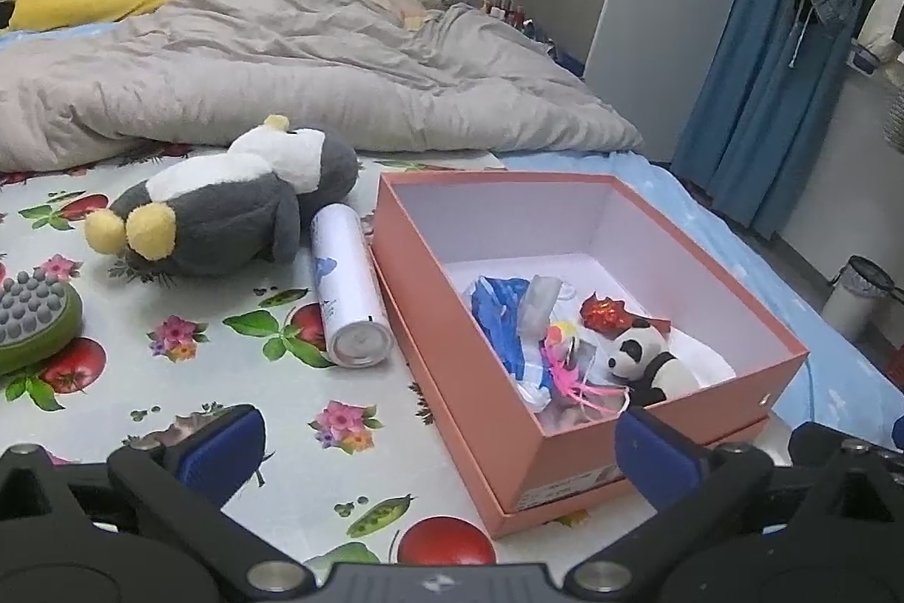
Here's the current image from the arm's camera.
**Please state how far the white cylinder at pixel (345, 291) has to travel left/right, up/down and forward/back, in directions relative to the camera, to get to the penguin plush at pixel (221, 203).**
112 millimeters to the left, 80 millimeters up and 27 millimeters back

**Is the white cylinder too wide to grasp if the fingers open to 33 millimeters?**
yes

